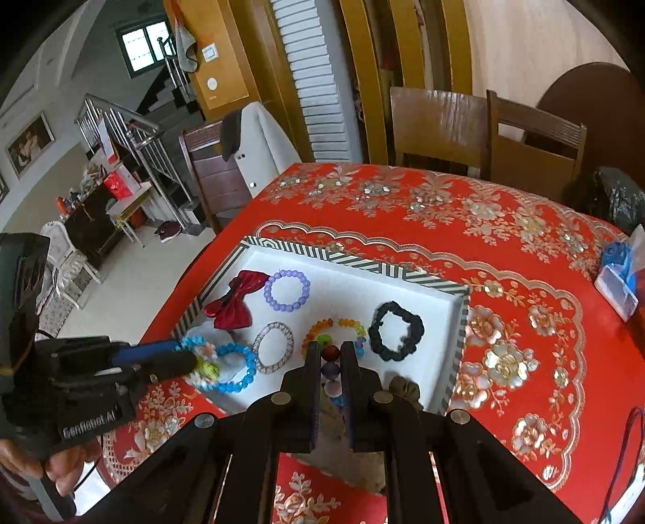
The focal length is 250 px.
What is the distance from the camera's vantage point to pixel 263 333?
295mm

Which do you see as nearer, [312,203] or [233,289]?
[233,289]

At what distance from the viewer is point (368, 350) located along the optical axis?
258mm

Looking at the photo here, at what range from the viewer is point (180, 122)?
2.22 metres

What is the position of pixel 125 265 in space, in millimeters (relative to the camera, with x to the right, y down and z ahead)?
(-2047, -220, 1951)

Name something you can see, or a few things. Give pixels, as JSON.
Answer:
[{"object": "multicoloured bead bracelet", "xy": [331, 361]}, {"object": "blue-and-white packet", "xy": [619, 278]}]

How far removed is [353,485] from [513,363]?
0.21 metres

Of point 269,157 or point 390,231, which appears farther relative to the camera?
point 269,157

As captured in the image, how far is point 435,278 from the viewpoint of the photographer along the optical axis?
0.26 meters

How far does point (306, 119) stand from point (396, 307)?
3.258 feet

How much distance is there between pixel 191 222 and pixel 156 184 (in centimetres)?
50.6

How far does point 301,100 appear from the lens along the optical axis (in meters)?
0.83

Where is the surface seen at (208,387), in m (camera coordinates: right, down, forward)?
(-0.090, 0.078, 0.166)

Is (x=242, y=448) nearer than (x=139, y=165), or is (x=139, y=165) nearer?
(x=242, y=448)

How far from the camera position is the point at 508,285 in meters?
0.27

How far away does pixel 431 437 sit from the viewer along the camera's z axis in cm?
6.0

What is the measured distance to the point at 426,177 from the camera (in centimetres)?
45.0

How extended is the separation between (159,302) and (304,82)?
161.4 centimetres
